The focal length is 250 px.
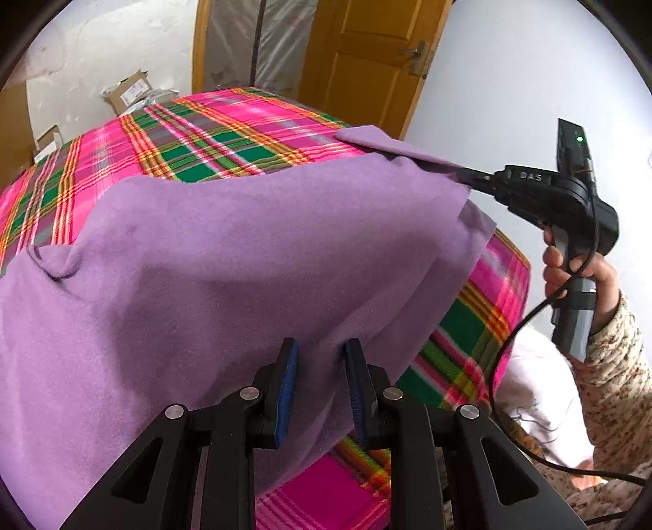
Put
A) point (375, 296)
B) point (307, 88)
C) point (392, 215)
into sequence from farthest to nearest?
point (307, 88), point (392, 215), point (375, 296)

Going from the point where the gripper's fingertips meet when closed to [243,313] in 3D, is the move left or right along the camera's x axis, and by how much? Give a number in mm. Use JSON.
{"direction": "left", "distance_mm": 41}

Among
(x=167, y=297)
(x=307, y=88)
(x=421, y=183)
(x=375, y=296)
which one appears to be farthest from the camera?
(x=307, y=88)

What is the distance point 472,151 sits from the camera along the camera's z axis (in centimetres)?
92.2

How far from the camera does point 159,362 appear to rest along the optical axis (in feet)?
0.324

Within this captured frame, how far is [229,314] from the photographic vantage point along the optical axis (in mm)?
121

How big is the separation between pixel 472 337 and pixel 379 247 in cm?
9.8

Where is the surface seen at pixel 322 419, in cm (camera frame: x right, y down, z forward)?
(-0.1, 6.8, 10.9)

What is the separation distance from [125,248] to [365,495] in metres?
0.189

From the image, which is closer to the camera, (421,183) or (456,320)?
(456,320)

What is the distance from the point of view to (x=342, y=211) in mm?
182

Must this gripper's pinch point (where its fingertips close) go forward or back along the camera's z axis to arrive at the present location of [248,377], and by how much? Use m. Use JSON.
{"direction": "back", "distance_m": 0.021}

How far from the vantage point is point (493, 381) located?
147 millimetres

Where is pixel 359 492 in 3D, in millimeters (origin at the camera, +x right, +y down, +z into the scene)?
(18, 107, 92)

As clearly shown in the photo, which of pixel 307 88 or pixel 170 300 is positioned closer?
pixel 170 300

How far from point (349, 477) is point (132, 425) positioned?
0.109 metres

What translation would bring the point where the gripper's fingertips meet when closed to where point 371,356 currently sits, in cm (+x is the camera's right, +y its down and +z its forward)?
(2.7, 0.8, 0.6)

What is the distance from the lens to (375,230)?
0.180m

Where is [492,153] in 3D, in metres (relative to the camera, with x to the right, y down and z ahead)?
(0.764, -0.578, 0.845)

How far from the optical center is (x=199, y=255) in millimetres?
129

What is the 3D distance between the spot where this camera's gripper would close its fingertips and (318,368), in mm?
14

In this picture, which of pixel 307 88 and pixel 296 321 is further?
pixel 307 88

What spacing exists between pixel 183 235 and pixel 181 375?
0.081 meters

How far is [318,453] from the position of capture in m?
0.100

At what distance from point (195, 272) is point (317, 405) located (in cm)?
9.3

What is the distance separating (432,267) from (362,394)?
0.139m

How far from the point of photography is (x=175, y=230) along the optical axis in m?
0.132
